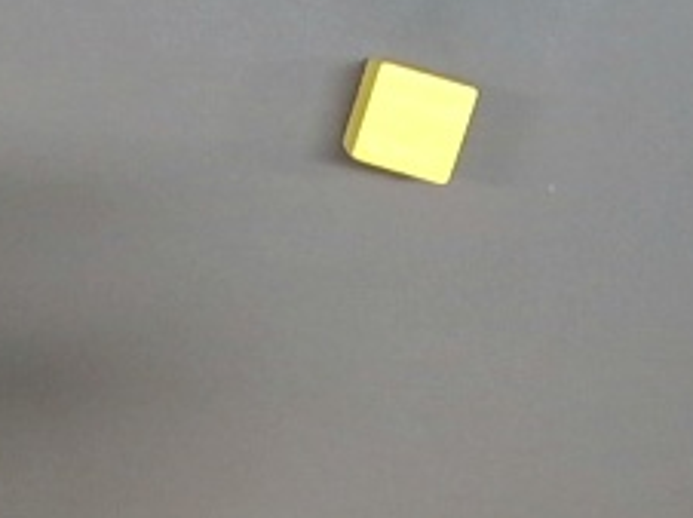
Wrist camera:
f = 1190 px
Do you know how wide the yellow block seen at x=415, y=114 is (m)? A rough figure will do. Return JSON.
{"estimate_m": 0.06}

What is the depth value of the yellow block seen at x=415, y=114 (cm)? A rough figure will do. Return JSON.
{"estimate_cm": 58}

